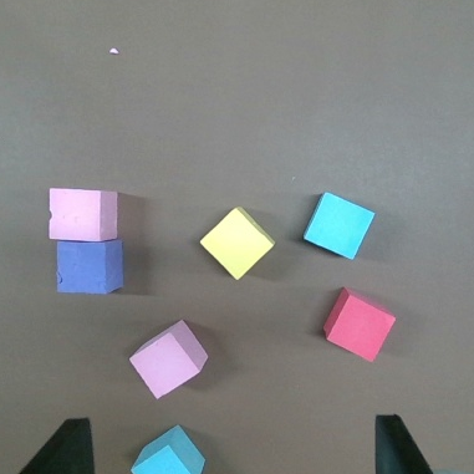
With zero at the image's left edge, would a horizontal ruler reading at the pink cube at 82,213 exceed one at the pink block at 173,356?

No.

Viewing this photo upside down, on which side of the yellow block at 237,241 does the pink cube at 82,213 appear: right or left?

Right.

